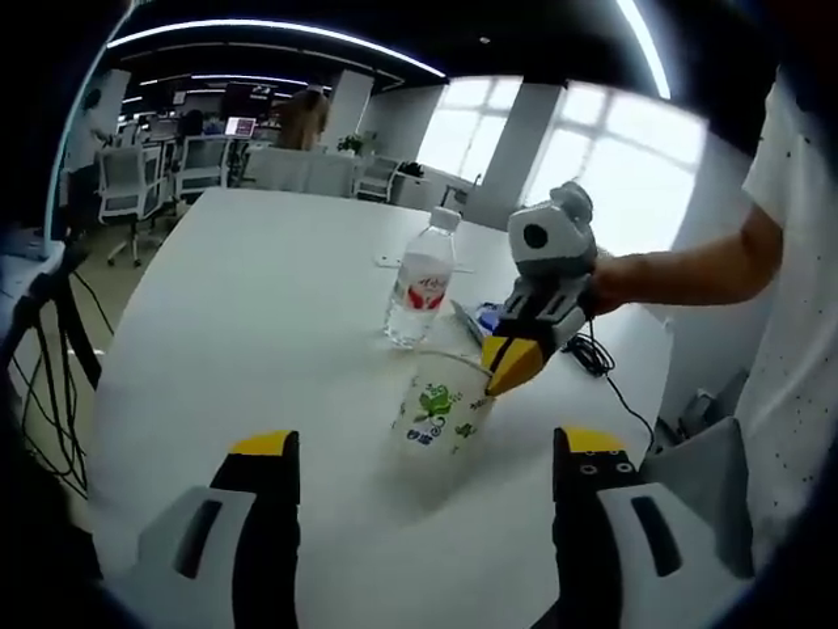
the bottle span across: 5.6 centimeters
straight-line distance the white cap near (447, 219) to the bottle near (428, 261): 4.9 centimeters
